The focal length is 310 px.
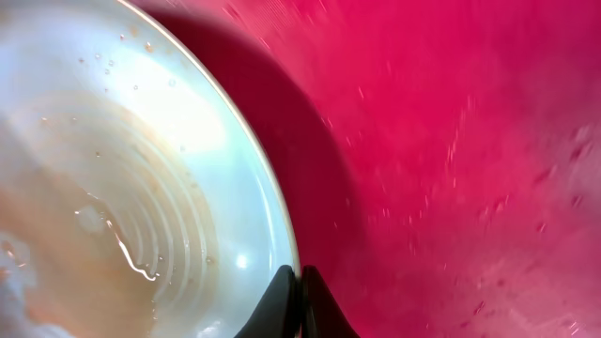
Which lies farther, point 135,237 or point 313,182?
point 135,237

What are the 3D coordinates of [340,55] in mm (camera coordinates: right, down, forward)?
(13, -33, 90)

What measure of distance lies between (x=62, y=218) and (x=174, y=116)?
0.07 m

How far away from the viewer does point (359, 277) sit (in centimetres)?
10.8

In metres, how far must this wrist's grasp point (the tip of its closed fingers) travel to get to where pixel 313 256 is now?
0.02

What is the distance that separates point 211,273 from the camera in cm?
11.5

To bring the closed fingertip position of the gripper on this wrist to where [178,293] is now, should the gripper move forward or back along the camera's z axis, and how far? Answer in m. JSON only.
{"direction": "forward", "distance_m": 0.027}

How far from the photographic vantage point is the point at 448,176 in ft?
0.30

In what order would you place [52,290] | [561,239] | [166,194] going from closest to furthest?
[561,239] → [166,194] → [52,290]

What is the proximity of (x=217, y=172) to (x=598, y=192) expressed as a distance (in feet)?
0.38

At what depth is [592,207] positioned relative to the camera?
0.09m

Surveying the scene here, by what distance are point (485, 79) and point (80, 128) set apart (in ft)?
0.46

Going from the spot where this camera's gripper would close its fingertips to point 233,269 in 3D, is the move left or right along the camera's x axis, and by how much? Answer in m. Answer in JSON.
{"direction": "left", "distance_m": 0.023}

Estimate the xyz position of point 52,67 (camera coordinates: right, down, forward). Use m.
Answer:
(-0.091, -0.037, 0.112)

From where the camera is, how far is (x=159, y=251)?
0.12 meters

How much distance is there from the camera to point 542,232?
0.09m

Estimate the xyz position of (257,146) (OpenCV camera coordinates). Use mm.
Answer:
(-13, -7, 101)

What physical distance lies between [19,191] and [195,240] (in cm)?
8.2

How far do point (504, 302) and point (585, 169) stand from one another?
0.05 m

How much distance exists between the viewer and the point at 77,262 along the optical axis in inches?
5.19

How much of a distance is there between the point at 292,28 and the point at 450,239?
3.26 inches

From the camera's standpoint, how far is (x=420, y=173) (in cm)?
9.4

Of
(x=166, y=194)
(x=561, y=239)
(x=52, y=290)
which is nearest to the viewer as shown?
(x=561, y=239)

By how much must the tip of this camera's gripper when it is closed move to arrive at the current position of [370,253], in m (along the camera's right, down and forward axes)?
(0.025, -0.006, 0.010)

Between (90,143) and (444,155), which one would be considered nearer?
(444,155)

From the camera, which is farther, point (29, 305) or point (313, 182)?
point (29, 305)

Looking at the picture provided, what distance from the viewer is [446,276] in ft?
0.33
